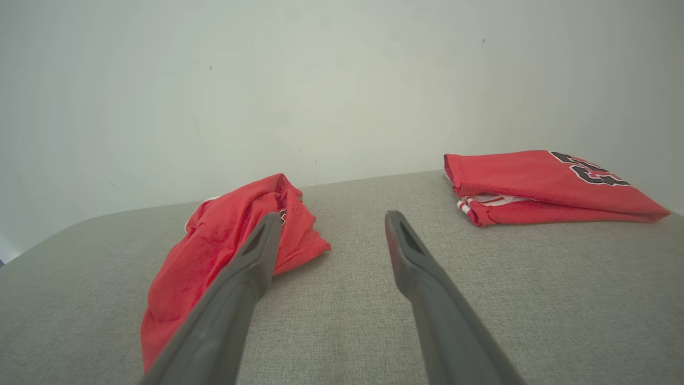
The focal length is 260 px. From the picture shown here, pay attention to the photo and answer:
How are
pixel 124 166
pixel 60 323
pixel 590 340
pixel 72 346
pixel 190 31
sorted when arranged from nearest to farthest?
pixel 590 340 < pixel 72 346 < pixel 60 323 < pixel 190 31 < pixel 124 166

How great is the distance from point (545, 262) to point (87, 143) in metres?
0.99

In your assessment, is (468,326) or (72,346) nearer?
(468,326)

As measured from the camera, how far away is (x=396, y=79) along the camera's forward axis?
1.804 ft

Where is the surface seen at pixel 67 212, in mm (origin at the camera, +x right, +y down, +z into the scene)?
(-852, 4, 769)

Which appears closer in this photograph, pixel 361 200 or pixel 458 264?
pixel 458 264

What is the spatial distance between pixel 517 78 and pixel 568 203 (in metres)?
0.39

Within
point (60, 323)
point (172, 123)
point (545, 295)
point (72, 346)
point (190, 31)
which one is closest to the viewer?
point (545, 295)

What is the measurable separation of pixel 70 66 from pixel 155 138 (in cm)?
24.9

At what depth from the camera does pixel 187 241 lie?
0.758 feet

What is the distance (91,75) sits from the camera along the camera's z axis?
1.934 ft

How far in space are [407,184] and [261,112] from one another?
39.0 centimetres

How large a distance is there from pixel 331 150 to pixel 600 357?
56.1 cm

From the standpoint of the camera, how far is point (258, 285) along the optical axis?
0.08 meters

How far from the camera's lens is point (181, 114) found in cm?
61.4

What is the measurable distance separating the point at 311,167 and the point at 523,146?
496mm

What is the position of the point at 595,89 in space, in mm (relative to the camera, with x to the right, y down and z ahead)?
(530, -256, 524)

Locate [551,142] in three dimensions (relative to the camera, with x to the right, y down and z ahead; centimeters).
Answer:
(47.2, -15.6, 57.9)

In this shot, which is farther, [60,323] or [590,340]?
[60,323]

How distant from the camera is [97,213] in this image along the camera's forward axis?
0.76 m

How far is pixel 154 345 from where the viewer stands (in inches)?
7.67

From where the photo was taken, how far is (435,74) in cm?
54.0

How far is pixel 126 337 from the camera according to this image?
0.775ft
